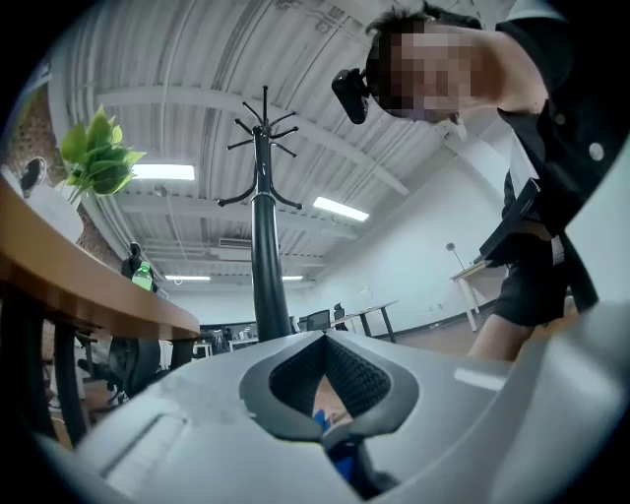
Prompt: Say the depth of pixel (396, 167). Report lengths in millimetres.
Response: Its depth is about 2413 millimetres.

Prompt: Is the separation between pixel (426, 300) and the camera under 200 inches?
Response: yes

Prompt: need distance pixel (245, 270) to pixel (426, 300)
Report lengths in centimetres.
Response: About 460 centimetres, straight-line.

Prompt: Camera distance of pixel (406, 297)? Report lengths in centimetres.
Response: It's roughly 262 centimetres from the lens.

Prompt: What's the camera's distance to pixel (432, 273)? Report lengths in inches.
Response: Looks like 93 inches.

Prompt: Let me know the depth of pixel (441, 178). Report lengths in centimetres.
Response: The camera is 235 centimetres from pixel (441, 178).

